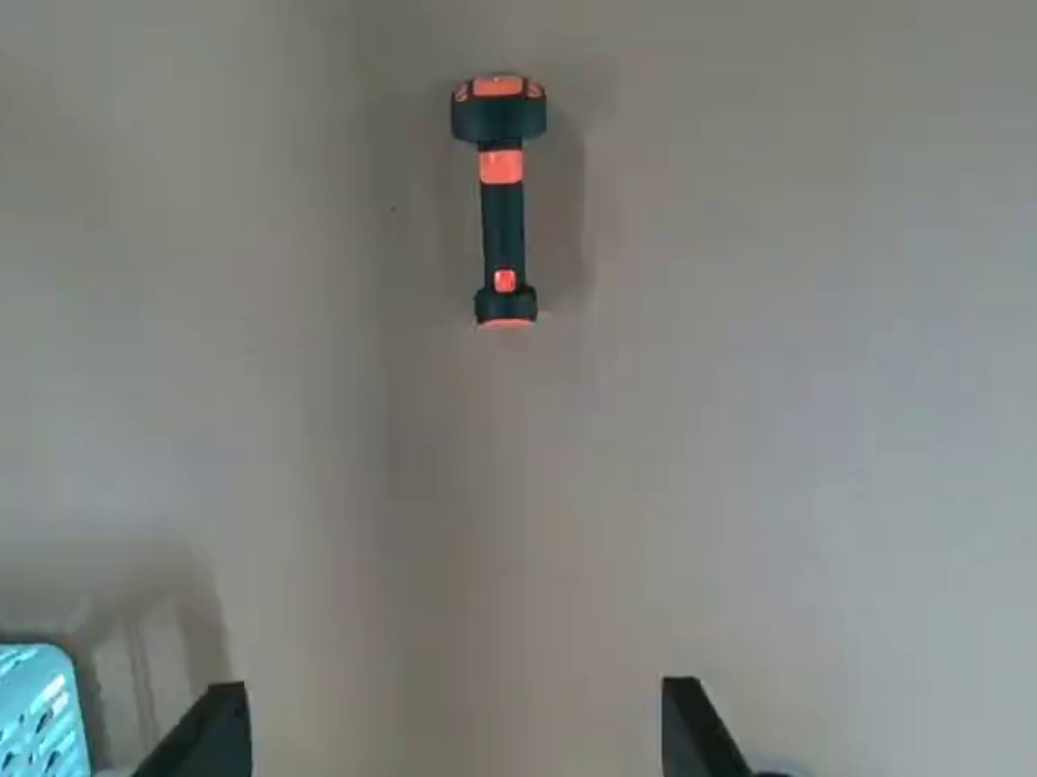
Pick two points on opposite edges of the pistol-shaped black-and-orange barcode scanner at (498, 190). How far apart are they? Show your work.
Actual size ≈ 17.3 cm
Edge pixels: (498, 75), (498, 326)
Size in the image = 326 - 75 = 251 px
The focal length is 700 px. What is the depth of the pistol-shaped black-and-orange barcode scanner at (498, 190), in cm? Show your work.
Distance from the camera = focal length * actual size / size in the image = 700 * 17.3 / 251 = 48.2 cm
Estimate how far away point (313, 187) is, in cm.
56.3
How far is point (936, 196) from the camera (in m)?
0.56
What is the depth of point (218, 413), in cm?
60.1
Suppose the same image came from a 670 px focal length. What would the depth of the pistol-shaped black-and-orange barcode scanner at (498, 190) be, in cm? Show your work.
Distance from the camera = focal length * actual size / size in the image = 670 * 17.3 / 251 = 46.2 cm
